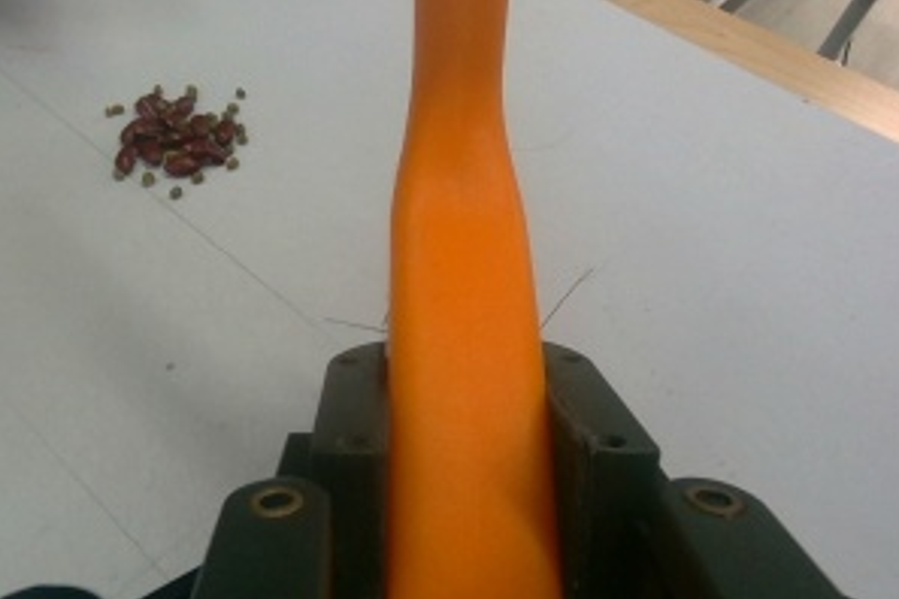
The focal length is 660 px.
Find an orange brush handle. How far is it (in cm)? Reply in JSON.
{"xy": [473, 573], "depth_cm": 7.9}
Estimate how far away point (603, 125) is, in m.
0.326
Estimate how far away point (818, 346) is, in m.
0.260
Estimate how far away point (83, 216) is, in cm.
25.9
